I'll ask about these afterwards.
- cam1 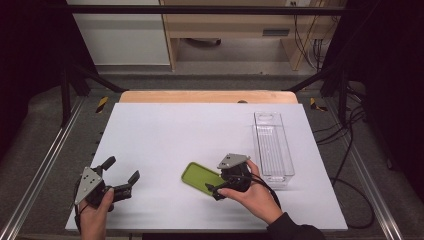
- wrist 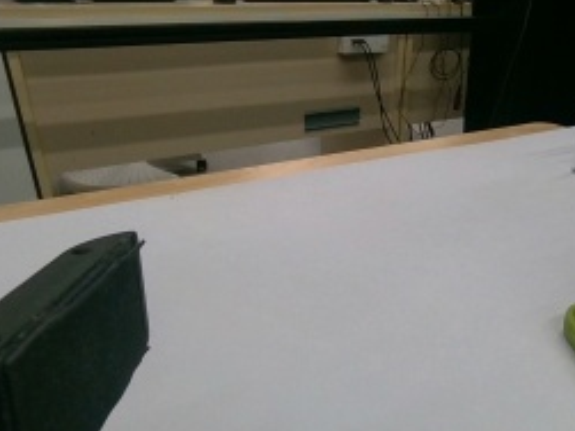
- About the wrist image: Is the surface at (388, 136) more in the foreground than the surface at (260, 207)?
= nope
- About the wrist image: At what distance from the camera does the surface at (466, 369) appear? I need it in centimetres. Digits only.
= 23.6
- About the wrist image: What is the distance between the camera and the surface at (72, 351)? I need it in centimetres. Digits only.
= 7.0
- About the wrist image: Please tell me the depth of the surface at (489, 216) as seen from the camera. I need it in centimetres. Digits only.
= 39.7
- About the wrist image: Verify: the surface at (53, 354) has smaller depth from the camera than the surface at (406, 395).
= yep
